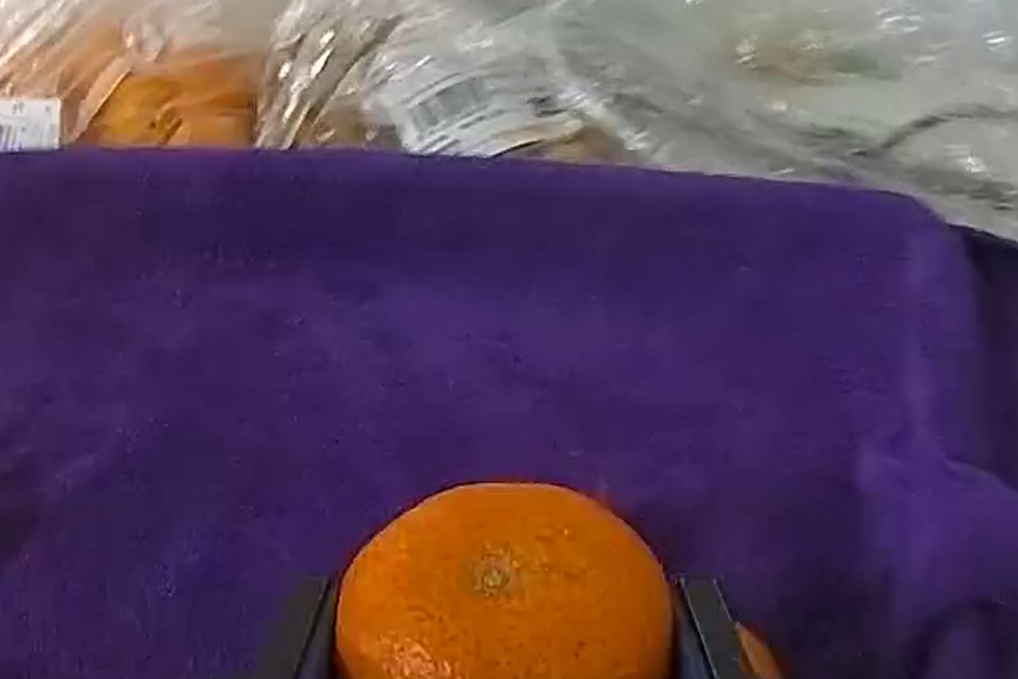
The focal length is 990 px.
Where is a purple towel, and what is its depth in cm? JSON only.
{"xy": [187, 373], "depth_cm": 25.6}
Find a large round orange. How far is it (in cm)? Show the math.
Position in the image: (505, 619)
Edges: (336, 644), (669, 644)
Span in the image = 669 - 336 = 333 px
Physical span ≈ 3.7 cm
Depth = focal length × physical span / span in the image = 990 × 3.7 / 333 = 11.0 cm
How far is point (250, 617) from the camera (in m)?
0.198
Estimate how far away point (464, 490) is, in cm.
11.8
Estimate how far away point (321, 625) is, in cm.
10.9
